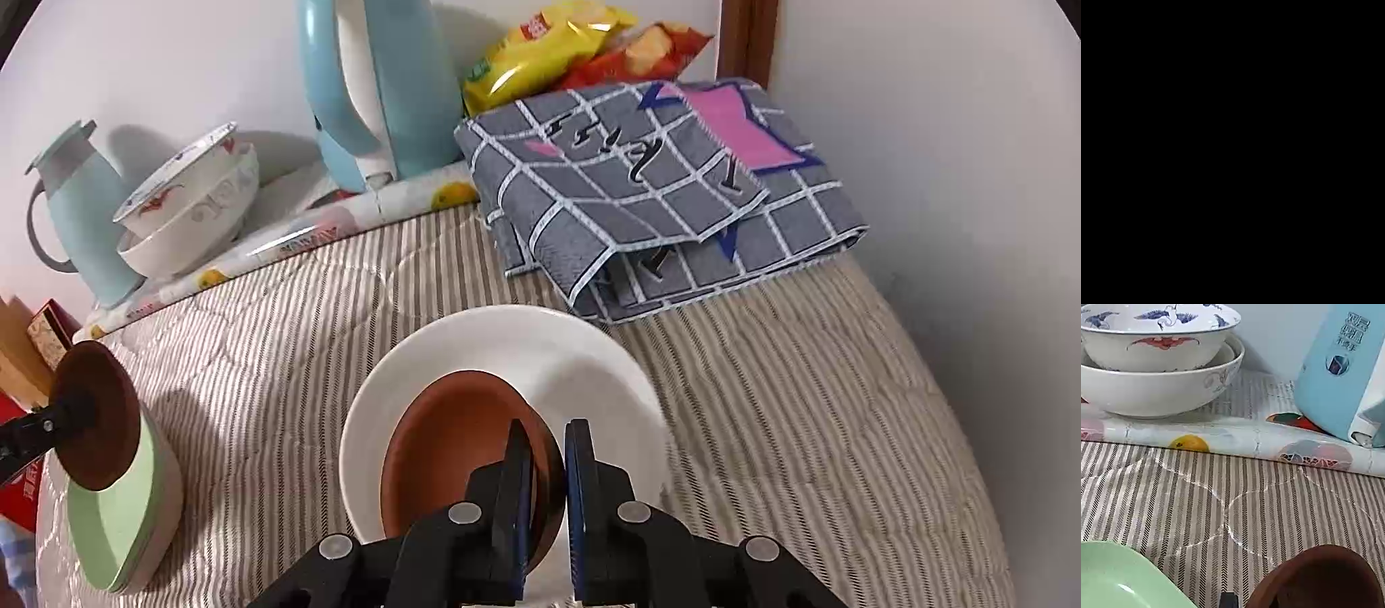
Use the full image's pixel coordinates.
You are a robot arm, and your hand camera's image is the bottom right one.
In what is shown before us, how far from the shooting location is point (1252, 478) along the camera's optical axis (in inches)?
11.90

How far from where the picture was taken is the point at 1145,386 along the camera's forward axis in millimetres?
262

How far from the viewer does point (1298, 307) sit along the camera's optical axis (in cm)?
40.8

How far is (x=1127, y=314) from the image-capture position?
0.366m

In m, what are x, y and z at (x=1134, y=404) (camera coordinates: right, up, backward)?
(-0.086, 0.048, -0.279)

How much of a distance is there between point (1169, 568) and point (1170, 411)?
0.143 m

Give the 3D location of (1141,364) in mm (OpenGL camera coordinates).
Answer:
(-79, 82, -271)

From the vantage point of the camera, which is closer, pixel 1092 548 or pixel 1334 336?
pixel 1092 548

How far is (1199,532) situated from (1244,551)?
0.038m

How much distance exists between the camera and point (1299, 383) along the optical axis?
388mm

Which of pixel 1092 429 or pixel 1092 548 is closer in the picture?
pixel 1092 548

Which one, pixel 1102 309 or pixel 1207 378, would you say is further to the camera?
pixel 1102 309

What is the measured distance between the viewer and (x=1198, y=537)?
0.246m

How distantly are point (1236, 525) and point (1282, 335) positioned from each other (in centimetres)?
29.3

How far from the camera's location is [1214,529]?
0.254 m

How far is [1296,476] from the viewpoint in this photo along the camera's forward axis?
0.317 meters
